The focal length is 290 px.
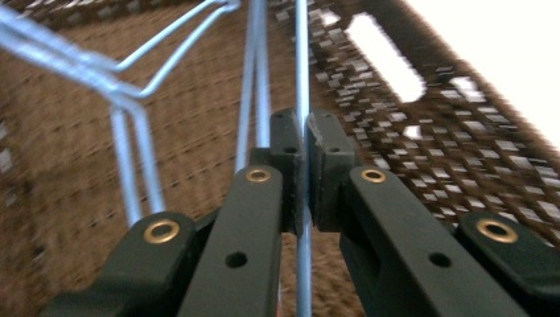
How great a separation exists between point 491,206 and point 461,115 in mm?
60

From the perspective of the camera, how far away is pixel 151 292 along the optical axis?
0.05 m

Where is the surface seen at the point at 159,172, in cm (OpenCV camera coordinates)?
(-8.9, 1.0, 21.0)

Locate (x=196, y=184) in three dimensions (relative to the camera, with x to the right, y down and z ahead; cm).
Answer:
(-6.2, 1.9, 21.3)

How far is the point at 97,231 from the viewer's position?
7.32 inches

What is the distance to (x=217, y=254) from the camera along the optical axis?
0.05 meters

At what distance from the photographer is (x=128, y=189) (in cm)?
20.1

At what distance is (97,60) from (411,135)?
25.7 cm

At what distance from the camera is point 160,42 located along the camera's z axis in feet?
0.84

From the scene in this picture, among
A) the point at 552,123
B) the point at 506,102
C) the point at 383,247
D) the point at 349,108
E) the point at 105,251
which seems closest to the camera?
the point at 383,247

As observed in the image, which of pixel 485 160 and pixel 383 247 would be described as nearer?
pixel 383 247

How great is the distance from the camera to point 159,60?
24.9cm

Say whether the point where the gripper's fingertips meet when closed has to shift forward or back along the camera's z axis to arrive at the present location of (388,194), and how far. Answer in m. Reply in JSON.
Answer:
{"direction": "back", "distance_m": 0.036}

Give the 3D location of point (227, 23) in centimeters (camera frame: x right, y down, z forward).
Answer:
(-5.2, -13.4, 28.3)

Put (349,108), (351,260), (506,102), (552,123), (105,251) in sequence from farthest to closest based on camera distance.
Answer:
(552,123)
(349,108)
(105,251)
(506,102)
(351,260)

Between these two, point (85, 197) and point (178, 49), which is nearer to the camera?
point (85, 197)

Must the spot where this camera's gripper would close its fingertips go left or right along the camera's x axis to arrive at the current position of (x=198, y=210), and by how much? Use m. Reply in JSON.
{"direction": "left", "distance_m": 0.063}

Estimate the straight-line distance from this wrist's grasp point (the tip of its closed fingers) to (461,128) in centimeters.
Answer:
13.2

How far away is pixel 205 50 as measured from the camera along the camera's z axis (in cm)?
26.3

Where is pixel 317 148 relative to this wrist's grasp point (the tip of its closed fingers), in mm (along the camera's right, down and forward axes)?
(7, 1, -17)

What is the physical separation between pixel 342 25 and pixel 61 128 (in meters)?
0.23

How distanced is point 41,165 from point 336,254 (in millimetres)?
215

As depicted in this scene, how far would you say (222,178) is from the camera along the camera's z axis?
0.22 m

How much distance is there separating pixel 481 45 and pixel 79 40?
0.45 metres

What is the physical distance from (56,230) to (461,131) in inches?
10.43

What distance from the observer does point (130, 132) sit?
217mm

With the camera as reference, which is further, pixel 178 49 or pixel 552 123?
pixel 552 123
